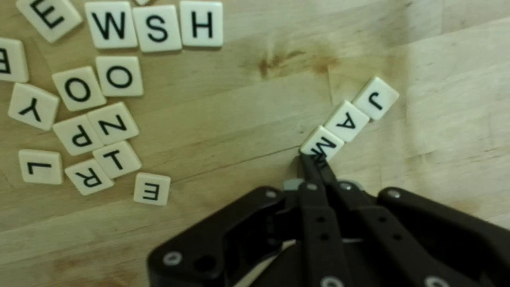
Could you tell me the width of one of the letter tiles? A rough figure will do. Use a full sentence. To grasp one of the letter tiles, the gripper must open about 2 centimetres.
